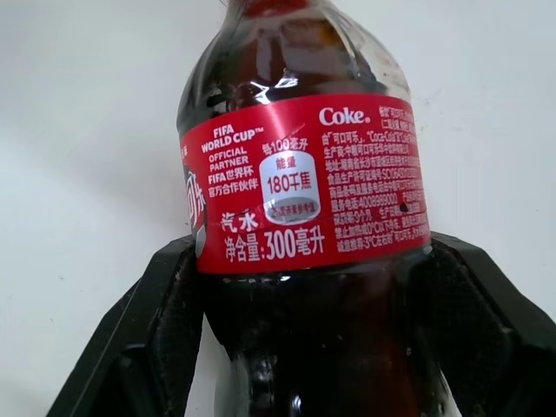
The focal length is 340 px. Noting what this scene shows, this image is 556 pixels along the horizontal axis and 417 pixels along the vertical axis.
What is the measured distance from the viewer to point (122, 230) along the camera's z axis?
0.117m

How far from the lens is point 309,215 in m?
0.067

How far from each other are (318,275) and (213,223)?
0.080 feet

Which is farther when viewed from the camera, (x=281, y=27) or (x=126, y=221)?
(x=126, y=221)

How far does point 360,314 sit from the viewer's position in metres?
0.068

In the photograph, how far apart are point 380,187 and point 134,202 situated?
8.3cm

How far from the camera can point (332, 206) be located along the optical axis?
0.067 metres

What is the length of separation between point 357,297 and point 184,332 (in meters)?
0.037

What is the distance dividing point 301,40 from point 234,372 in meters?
0.073

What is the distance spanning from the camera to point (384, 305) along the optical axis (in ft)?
0.227

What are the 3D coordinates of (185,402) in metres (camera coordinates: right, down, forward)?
(-0.019, 0.041, 0.073)

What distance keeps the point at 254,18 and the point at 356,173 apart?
0.140ft

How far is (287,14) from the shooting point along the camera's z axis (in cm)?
7.6

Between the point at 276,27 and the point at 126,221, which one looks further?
the point at 126,221

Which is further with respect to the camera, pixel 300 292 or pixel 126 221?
pixel 126 221

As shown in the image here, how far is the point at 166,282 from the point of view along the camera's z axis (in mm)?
70

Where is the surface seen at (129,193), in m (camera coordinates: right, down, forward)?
(-0.049, -0.005, 0.117)

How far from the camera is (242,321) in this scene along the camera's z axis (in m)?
0.071

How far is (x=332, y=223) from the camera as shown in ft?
0.217

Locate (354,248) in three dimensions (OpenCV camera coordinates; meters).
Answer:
(0.015, 0.008, 0.066)

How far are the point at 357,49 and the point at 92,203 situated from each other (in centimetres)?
9.6
